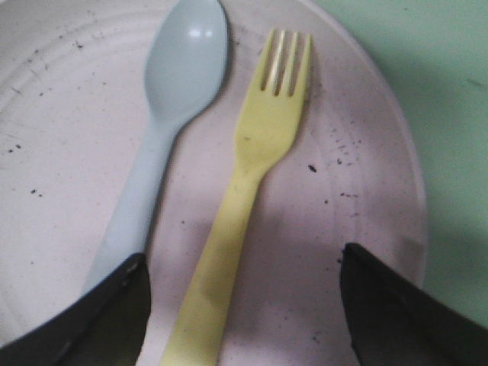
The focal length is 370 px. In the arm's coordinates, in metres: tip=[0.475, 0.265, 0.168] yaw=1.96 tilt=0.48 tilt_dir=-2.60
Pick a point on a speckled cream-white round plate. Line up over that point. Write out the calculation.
Speckled cream-white round plate: pixel (346, 184)
Spot straight below the gripper: (257, 263)
Offset right in the image ≈ 0.036 m
Offset up in the image ≈ 0.031 m
Image right, in the arm's axes = (cos(yaw), sin(yaw)) = (cos(1.96), sin(1.96)) = (-0.379, 0.925)
Image up, in the arm's axes = (-sin(yaw), cos(yaw)) = (-0.925, -0.379)
Move = offset right · image right + offset up · image up = 0.036 · (-0.379, 0.925) + 0.031 · (-0.925, -0.379) = (-0.042, 0.022) m
New position = tip + move = (0.475, 0.265) + (-0.042, 0.022) = (0.433, 0.287) m
Length of the move = √((-0.042)² + 0.022²) = 0.047 m
Already lined up (within 0.02 m)? 0.047 ≥ 0.02, so no
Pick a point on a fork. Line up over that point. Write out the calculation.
Fork: pixel (270, 116)
Spot straight below the gripper: (257, 263)
Offset right in the image ≈ 0.007 m
Offset up in the image ≈ 0.059 m
Image right, in the arm's axes = (cos(yaw), sin(yaw)) = (cos(1.96), sin(1.96)) = (-0.379, 0.925)
Image up, in the arm's axes = (-sin(yaw), cos(yaw)) = (-0.925, -0.379)
Move = offset right · image right + offset up · image up = 0.007 · (-0.379, 0.925) + 0.059 · (-0.925, -0.379) = (-0.057, -0.016) m
New position = tip + move = (0.475, 0.265) + (-0.057, -0.016) = (0.418, 0.249) m
Length of the move = √((-0.057)² + (-0.016)²) = 0.059 m
Already lined up (within 0.02 m)? 0.059 ≥ 0.02, so no
